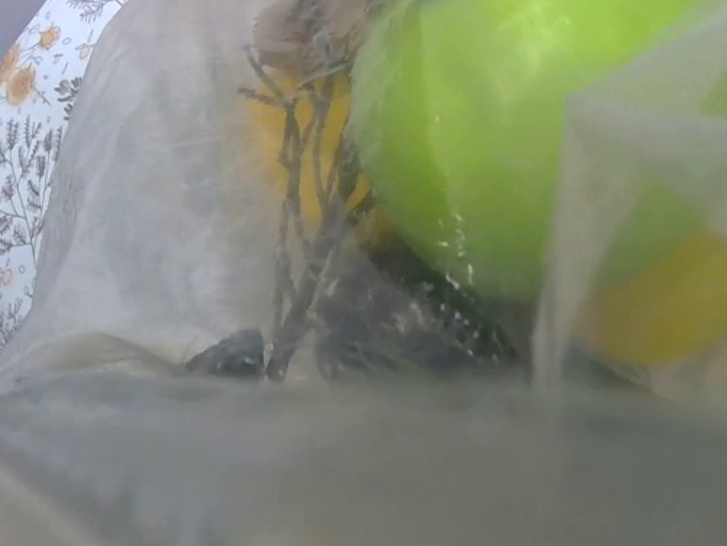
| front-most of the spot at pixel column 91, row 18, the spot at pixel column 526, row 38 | spot at pixel column 526, row 38 |
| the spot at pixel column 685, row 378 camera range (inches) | 6.6 |
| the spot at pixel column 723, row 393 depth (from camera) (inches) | 6.3 |
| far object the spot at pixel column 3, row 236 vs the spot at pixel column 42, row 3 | spot at pixel column 42, row 3 |
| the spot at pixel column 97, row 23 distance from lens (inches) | 14.6 |
